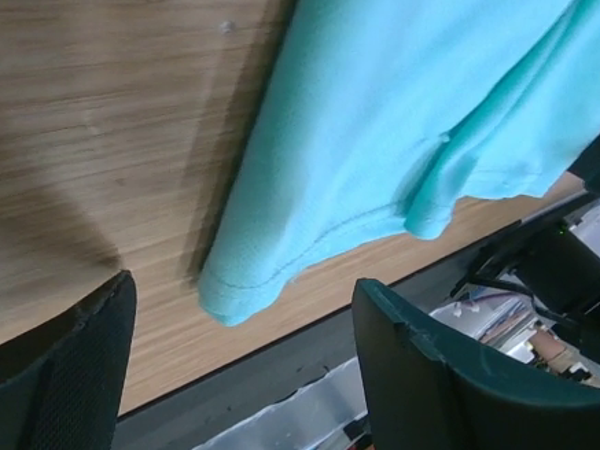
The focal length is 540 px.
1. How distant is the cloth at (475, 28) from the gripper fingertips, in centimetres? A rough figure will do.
about 10 cm
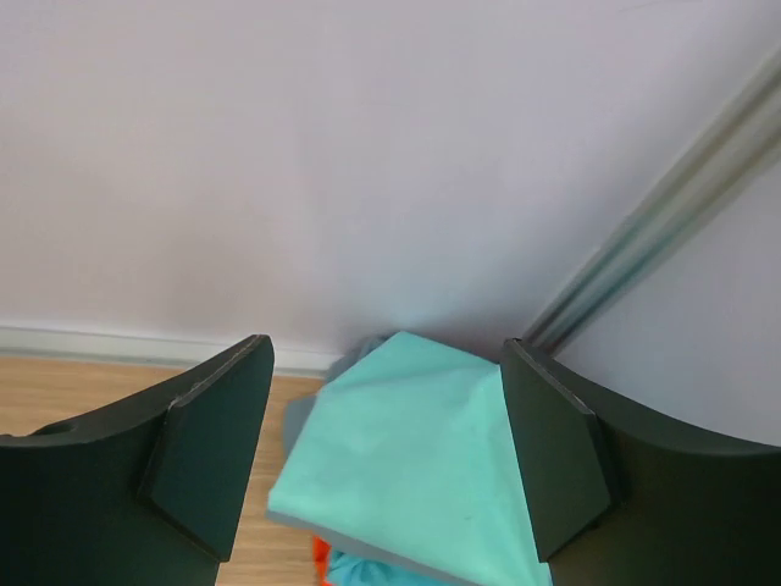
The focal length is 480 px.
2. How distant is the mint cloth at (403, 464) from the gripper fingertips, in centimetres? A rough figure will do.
about 27 cm
